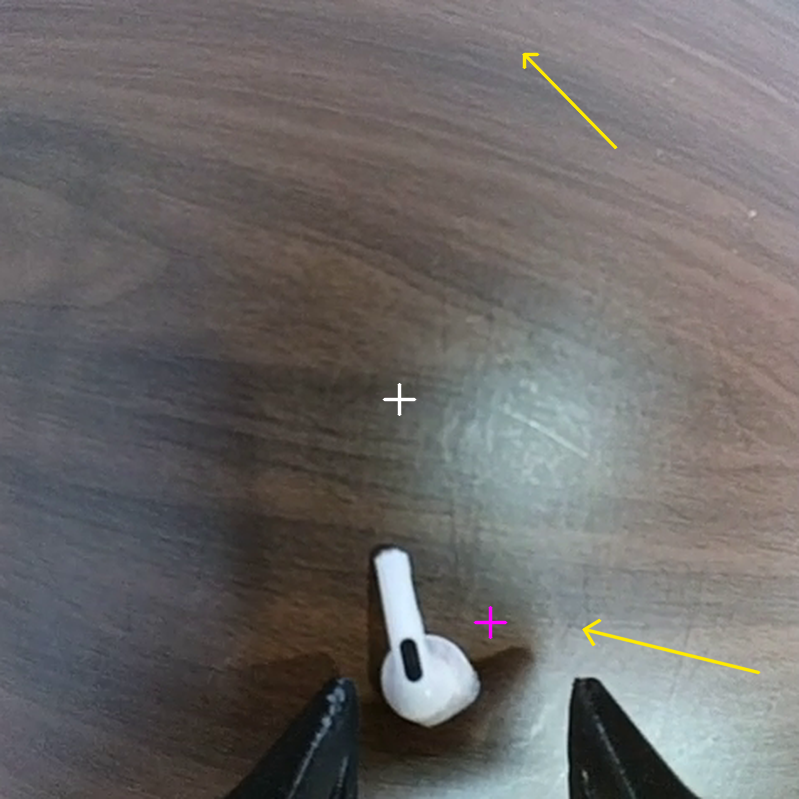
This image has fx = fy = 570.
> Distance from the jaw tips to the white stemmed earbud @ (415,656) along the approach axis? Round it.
1 cm
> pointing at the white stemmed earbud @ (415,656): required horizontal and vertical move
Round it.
Left 1 cm; up 0 cm
